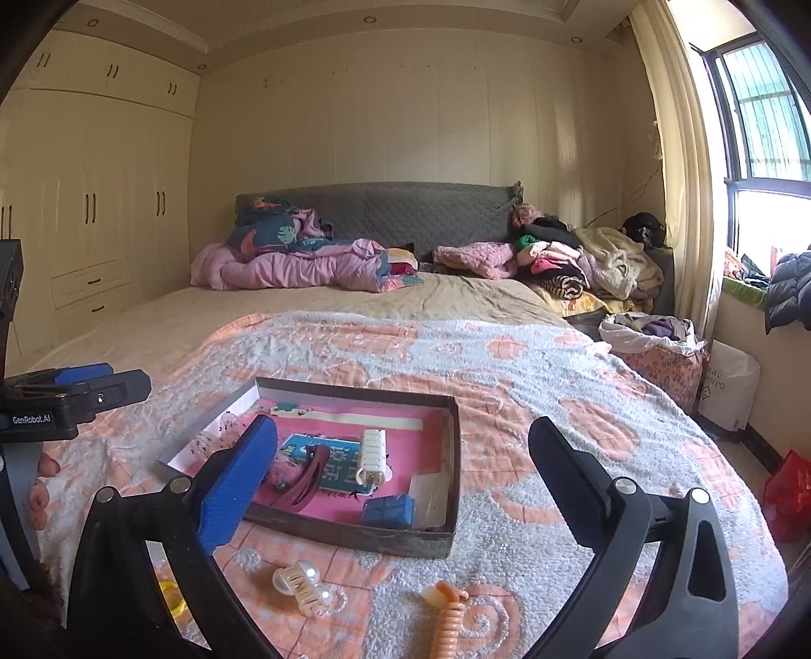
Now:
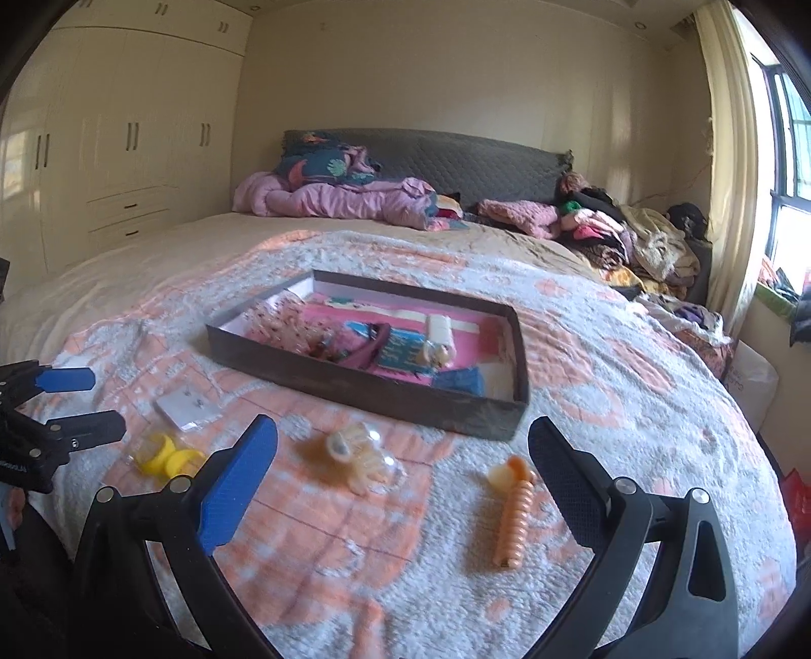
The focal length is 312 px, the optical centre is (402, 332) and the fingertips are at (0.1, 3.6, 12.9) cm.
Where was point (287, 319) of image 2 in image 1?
[230, 444]
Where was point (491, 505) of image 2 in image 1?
[425, 621]
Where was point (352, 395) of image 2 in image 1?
[292, 528]
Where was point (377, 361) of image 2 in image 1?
[318, 483]
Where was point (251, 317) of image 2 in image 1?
[194, 451]
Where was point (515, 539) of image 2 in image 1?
[444, 654]
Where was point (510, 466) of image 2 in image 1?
[439, 590]
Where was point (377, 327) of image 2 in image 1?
[313, 449]
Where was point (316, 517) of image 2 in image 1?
[273, 637]
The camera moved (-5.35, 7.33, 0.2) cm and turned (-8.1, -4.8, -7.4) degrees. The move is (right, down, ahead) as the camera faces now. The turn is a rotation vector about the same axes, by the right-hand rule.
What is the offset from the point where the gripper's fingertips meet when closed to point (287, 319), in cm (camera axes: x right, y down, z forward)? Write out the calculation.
Match in image 1: (230, 444)
Lens distortion: too large to triangulate
Estimated depth ≈ 32.1 cm
Right of the camera ≈ -12.5 cm
Down from the camera ≈ -1.5 cm
Offset = (right, down, depth) - fingertips = (-12.5, -1.5, 32.1) - (0.1, 3.6, 12.9) = (-12.6, -5.1, 19.2) cm
Between the fingers? no
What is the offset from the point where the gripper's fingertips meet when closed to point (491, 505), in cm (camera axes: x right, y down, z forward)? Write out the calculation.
Match in image 1: (425, 621)
Lens distortion: too large to triangulate
Estimated depth ≈ 17.7 cm
Right of the camera ≈ 5.8 cm
Down from the camera ≈ 11.4 cm
Offset = (right, down, depth) - fingertips = (5.8, 11.4, 17.7) - (0.1, 3.6, 12.9) = (5.7, 7.8, 4.8) cm
Between the fingers? no
